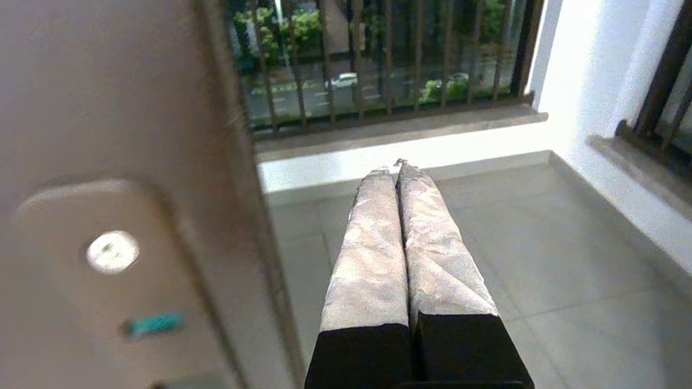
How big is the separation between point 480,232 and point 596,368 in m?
0.592

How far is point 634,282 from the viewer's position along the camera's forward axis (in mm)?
1389

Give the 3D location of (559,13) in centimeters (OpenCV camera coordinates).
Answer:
(93.9, -79.5, 183.2)

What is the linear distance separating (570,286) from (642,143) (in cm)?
70.2

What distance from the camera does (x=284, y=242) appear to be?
1.613 meters

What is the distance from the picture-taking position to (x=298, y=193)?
184.4 cm

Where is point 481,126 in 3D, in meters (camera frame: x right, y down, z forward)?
(0.630, -0.319, 1.950)

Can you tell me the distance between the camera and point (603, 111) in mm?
1739

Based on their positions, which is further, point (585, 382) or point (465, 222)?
point (465, 222)

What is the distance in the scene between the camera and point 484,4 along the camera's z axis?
5.989ft

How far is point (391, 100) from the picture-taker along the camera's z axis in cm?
198.6

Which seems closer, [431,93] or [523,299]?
[523,299]

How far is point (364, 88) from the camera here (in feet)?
6.350

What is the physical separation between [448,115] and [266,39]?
2.982 ft

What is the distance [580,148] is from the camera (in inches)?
72.99

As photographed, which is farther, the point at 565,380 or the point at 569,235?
the point at 569,235

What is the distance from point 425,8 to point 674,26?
0.923 meters
